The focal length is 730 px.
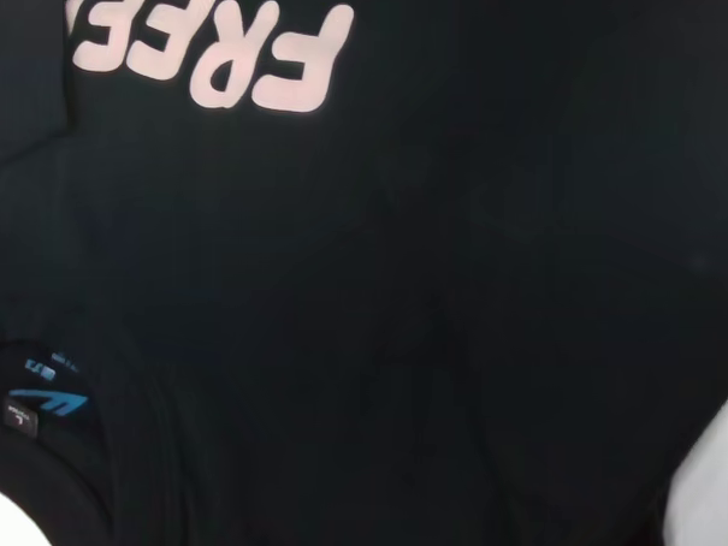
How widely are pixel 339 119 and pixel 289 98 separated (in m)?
0.03

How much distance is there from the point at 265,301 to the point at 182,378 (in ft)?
0.14

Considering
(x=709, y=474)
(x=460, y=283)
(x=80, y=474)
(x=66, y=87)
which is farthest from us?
(x=66, y=87)

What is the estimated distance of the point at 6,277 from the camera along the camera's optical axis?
339 mm

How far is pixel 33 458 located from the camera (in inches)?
11.59

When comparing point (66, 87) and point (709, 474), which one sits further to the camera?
point (66, 87)

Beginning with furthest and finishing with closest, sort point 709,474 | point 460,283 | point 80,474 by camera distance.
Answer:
point 80,474, point 460,283, point 709,474

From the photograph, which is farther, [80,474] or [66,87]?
[66,87]

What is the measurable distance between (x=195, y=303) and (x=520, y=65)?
148mm

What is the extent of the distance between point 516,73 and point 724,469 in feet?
0.45

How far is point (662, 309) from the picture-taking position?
20.5 cm

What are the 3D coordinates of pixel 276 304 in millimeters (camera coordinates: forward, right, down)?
(266, -32, 12)

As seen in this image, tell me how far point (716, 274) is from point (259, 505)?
160mm

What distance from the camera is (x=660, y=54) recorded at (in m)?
0.23

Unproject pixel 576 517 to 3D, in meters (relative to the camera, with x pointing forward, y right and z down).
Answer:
(0.202, 0.059, 0.068)

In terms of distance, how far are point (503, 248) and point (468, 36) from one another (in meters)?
0.08

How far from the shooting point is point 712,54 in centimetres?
21.8

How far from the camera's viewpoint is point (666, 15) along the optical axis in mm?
228

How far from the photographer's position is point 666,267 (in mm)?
208

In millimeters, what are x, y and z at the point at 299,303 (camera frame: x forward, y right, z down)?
(262, -23, 11)

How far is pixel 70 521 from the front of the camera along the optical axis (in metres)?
0.28

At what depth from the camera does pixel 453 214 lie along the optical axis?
0.24 metres
